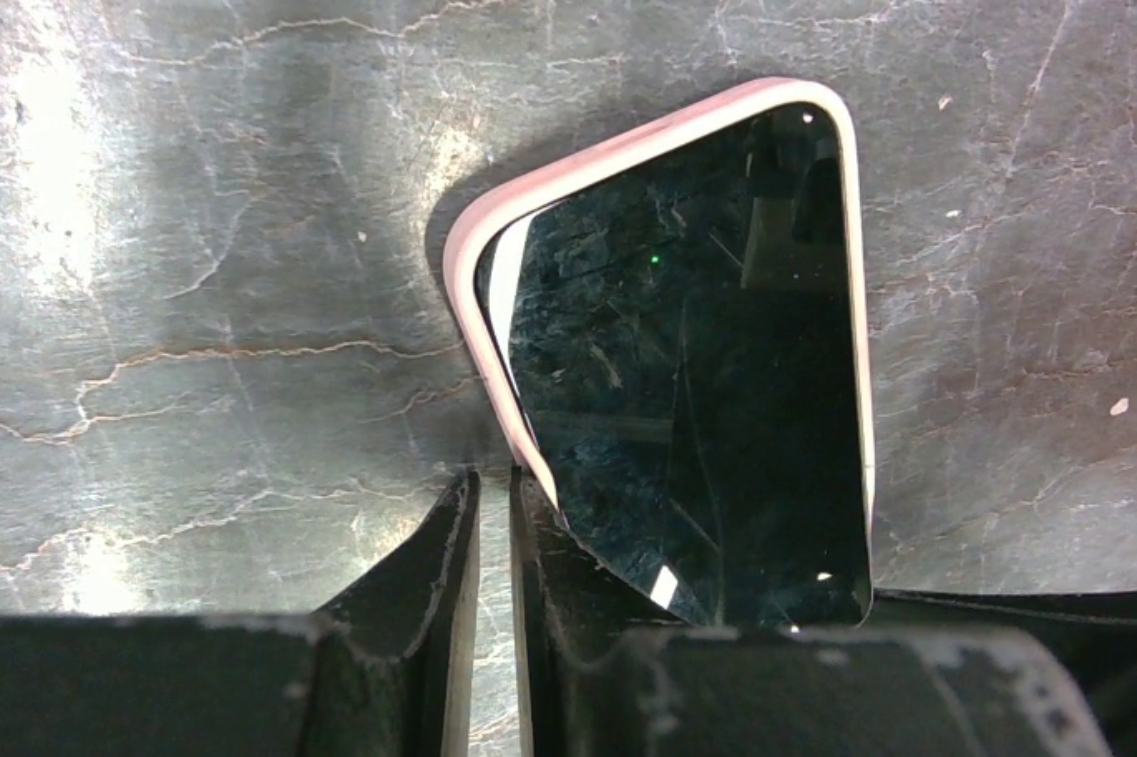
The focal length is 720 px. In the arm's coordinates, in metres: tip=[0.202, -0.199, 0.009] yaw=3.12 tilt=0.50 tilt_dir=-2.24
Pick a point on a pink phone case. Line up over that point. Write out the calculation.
Pink phone case: pixel (513, 200)
Going straight down, the gripper lands at: (488, 480)
Error right in the picture ≈ 0.002 m
Error up in the picture ≈ 0.060 m
Picture right, in the arm's axes = (cos(yaw), sin(yaw)) = (cos(3.12), sin(3.12)) = (-1.000, 0.022)
Picture up, in the arm's axes = (-sin(yaw), cos(yaw)) = (-0.022, -1.000)
Move = error right × picture right + error up × picture up = 0.002 × (-1.000, 0.022) + 0.060 × (-0.022, -1.000) = (-0.003, -0.060) m
Target = tip + move = (0.202, -0.199) + (-0.003, -0.060) = (0.199, -0.259) m
Distance to move = √((-0.003)² + (-0.060)²) = 0.060 m
Lined up before moving (within 0.02 m)? 0.060 ≥ 0.02, so no
